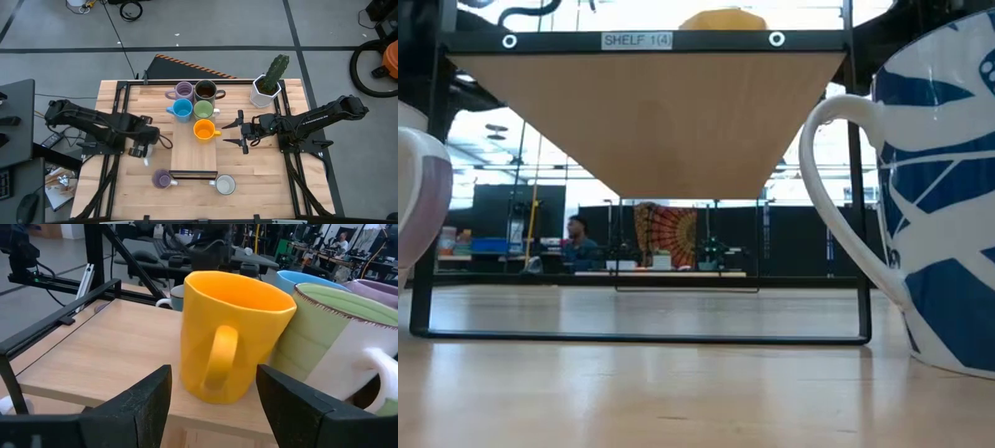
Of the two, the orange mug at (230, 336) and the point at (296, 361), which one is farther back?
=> point at (296, 361)
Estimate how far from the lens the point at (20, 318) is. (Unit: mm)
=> 1860
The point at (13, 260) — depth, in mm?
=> 598
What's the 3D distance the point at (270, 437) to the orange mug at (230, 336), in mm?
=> 104
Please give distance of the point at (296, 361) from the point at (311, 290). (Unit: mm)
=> 74
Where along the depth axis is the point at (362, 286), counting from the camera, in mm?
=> 226
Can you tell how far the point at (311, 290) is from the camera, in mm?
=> 188
